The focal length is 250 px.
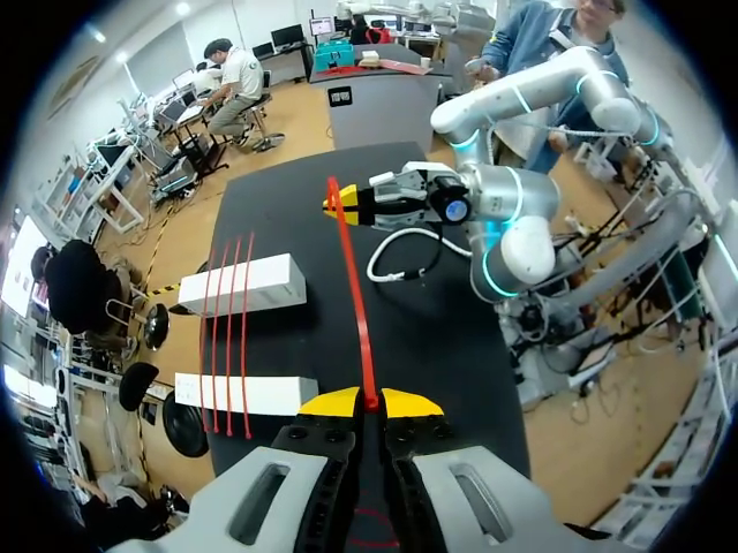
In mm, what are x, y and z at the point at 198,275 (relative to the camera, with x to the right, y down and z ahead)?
(-374, -19, 424)

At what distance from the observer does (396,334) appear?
47.8 cm

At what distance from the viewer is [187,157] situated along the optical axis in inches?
67.86

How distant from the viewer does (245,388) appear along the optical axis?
33.2cm

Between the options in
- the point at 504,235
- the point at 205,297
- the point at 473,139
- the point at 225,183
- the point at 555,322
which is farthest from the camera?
the point at 225,183

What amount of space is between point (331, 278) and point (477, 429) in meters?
0.446

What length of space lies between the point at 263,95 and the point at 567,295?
2764 mm

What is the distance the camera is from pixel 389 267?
54.0 centimetres

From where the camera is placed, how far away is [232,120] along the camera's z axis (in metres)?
1.534

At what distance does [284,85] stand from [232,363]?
4.699 metres

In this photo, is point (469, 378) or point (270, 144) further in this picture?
point (270, 144)

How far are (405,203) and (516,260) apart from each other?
0.183m

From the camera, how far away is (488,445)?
37.1 centimetres

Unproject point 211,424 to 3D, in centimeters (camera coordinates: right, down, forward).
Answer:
(-36.7, 31.5, 39.3)

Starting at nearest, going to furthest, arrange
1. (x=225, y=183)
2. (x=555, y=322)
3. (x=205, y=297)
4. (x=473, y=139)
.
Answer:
(x=205, y=297) → (x=473, y=139) → (x=555, y=322) → (x=225, y=183)

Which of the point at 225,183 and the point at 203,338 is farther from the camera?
the point at 225,183

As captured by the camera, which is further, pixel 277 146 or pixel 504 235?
pixel 277 146

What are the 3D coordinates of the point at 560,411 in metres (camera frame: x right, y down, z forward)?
(1.155, 0.787, 1.026)

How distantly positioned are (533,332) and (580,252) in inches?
22.64

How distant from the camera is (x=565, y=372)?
794 mm

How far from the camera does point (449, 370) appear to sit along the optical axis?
44.3 centimetres

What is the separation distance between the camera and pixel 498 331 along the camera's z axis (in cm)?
47.0

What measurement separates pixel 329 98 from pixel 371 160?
1083 millimetres
